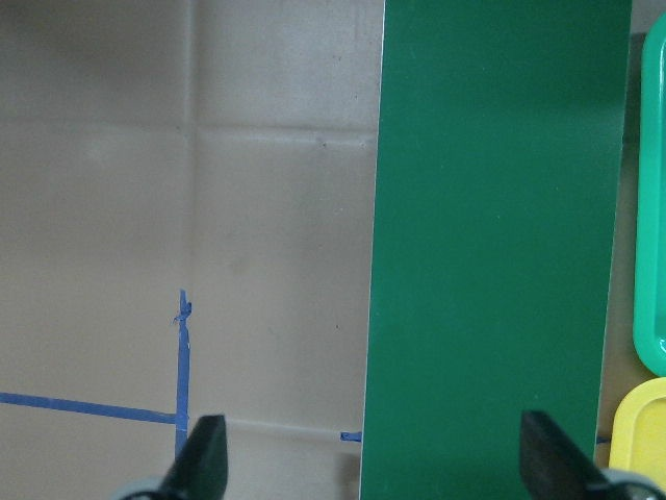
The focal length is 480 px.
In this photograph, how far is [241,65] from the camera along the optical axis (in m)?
0.386

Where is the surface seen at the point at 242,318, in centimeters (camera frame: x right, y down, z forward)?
(-8.0, 5.9, 39.9)

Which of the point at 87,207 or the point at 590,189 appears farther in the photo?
the point at 87,207

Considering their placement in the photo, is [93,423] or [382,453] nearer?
[382,453]

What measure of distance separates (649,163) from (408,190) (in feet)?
0.568

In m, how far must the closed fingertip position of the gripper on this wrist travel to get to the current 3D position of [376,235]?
0.165

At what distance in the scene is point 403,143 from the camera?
304 millimetres

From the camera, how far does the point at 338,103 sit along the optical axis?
378 mm

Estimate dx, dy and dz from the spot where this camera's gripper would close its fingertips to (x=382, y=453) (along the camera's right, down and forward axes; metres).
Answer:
(0.018, 0.077, 0.160)

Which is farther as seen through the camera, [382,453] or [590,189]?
[382,453]

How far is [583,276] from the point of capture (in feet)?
0.978

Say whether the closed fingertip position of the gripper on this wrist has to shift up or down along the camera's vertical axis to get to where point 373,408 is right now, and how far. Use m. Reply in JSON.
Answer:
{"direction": "down", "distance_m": 0.047}

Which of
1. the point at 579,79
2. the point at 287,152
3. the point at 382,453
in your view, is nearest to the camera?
the point at 579,79

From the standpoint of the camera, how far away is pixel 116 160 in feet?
1.328

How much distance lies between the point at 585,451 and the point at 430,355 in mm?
115

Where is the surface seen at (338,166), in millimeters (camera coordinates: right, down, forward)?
(0, -64, 381)

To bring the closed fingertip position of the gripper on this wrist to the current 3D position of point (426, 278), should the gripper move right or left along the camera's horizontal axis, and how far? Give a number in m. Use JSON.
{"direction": "right", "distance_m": 0.045}

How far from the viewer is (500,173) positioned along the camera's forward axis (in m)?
0.300

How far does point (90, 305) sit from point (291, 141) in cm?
22.6

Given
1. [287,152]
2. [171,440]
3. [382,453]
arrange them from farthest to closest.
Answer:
[171,440]
[287,152]
[382,453]

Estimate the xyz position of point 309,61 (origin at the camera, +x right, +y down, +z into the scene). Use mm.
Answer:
(-23, -146, 379)

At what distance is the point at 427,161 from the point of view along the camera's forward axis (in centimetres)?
30.4

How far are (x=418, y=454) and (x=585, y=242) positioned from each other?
0.173 meters

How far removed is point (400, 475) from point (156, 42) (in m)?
0.380

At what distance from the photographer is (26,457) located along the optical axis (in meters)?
0.432

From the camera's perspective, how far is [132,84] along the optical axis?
399 millimetres

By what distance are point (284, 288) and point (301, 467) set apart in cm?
15.1
